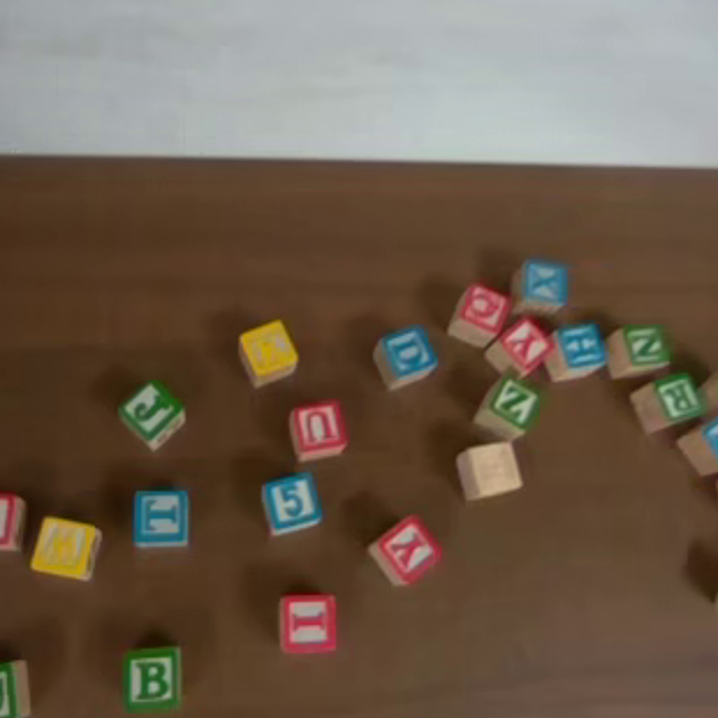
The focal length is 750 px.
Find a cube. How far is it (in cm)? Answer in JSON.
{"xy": [406, 550], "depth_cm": 46.0}
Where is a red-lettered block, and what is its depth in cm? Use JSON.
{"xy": [309, 612], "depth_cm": 44.1}
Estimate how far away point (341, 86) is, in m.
0.511
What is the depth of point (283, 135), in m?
0.560
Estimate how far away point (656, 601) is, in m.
0.496
